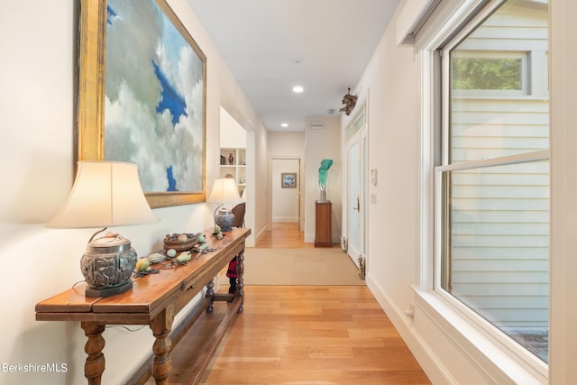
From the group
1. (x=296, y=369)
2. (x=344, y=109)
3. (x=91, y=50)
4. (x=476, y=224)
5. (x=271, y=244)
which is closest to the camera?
(x=91, y=50)

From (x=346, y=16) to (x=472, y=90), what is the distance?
54.3 inches

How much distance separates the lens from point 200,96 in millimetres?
2330

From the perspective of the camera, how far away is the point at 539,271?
105 centimetres

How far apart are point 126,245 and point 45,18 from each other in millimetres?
909

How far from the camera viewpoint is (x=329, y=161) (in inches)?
205

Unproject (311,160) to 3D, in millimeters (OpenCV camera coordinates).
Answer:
(501, -687, 5586)

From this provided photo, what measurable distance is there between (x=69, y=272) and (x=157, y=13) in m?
1.60

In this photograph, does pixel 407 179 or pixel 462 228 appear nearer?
pixel 462 228

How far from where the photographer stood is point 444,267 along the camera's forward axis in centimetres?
166

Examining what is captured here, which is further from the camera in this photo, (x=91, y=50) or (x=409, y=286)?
(x=409, y=286)

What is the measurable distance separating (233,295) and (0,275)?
1.91 m

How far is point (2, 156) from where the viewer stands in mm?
827

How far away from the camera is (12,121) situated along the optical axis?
0.86 metres

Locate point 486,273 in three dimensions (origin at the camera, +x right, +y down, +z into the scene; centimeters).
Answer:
(102, 42, 133)

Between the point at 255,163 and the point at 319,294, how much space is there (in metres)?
3.09

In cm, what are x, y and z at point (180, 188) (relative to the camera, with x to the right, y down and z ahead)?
(-83, -3, 198)

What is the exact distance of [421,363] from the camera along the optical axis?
170 cm

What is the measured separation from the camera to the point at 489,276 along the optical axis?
1307 mm

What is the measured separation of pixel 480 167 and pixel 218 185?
192cm

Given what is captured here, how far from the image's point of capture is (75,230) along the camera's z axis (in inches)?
44.4

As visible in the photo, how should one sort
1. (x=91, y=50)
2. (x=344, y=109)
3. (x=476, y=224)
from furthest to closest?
(x=344, y=109) → (x=476, y=224) → (x=91, y=50)

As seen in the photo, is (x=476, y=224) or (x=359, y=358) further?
(x=359, y=358)
